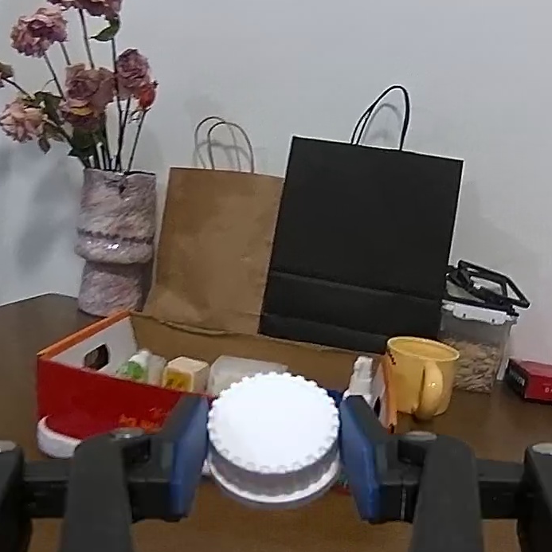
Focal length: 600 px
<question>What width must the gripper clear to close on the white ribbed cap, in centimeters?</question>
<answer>3</answer>
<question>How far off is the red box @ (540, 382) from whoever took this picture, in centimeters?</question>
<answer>80</answer>
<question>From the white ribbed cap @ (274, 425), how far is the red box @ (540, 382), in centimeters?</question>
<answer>79</answer>
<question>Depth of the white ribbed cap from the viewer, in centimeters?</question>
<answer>12</answer>
